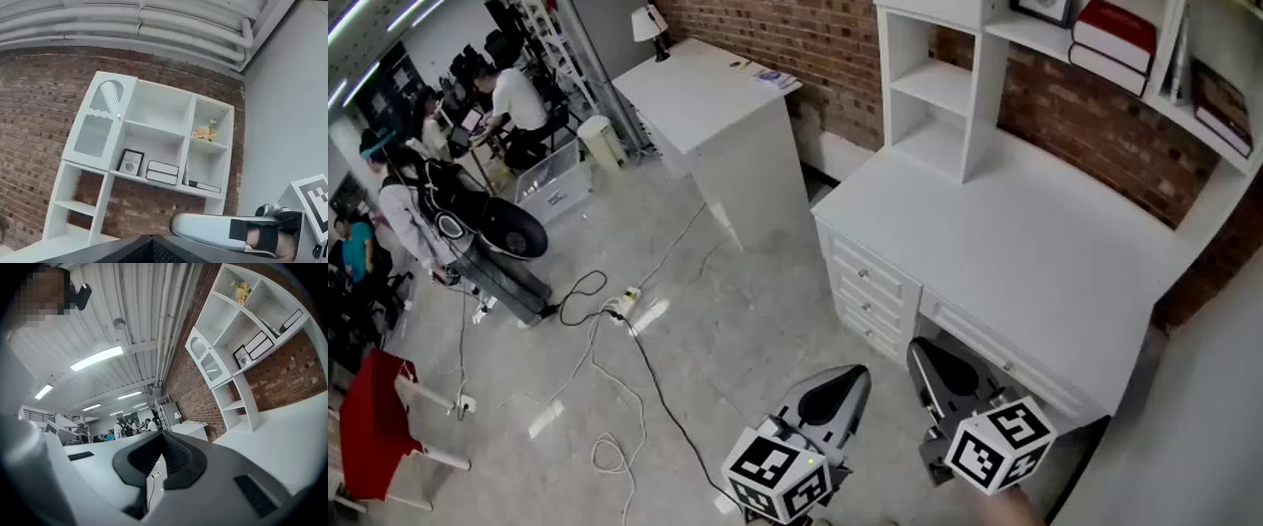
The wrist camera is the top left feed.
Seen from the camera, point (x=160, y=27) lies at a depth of 137 cm.
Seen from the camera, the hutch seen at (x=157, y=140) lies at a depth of 110 cm.
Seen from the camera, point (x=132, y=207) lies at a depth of 99 cm.
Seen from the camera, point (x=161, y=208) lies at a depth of 102 cm.
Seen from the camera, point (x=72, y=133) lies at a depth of 82 cm.
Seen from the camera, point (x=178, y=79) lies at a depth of 149 cm.
